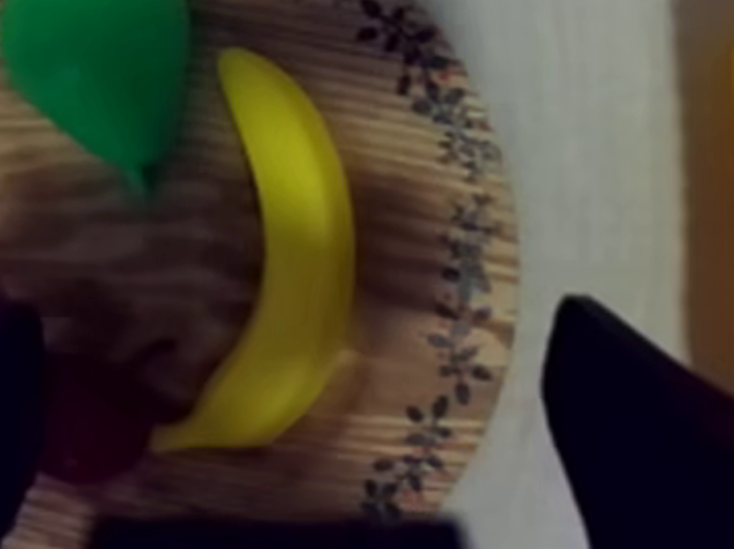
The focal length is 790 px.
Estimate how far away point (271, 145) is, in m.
0.25
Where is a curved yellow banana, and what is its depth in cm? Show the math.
Pixel: (265, 387)
Endpoints: (239, 446), (301, 89)
Apparent size = √((301 − 239)² + (446 − 89)²) = 362 px
Actual size ≈ 12.5 cm
Depth = focal length × actual size / apparent size = 790 × 12.5 / 362 = 27.3 cm
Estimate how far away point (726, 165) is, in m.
0.30
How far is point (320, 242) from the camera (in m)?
0.25
